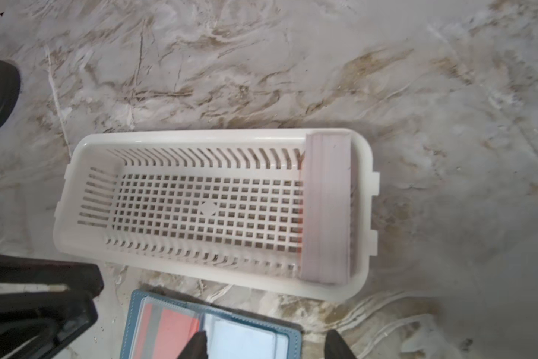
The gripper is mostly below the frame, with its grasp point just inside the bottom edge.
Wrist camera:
L/R offset to the white basket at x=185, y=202 from the tips in centimeters? Round it. -> 7 left
distance camera the white basket
(in centimeters) Round it. Digits only. -> 24
